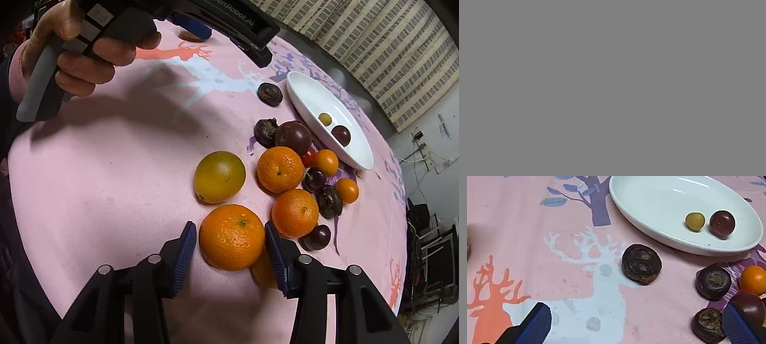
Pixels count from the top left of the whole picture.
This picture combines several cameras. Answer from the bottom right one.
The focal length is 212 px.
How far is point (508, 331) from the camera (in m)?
0.077
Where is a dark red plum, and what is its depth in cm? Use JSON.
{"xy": [722, 223], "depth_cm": 27.8}
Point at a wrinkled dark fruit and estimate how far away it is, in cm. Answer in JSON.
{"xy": [641, 264], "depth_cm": 21.4}
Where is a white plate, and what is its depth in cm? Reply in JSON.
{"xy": [657, 192], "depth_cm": 36.1}
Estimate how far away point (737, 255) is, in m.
0.282
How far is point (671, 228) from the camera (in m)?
0.290
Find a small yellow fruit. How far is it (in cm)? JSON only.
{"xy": [695, 221], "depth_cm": 28.5}
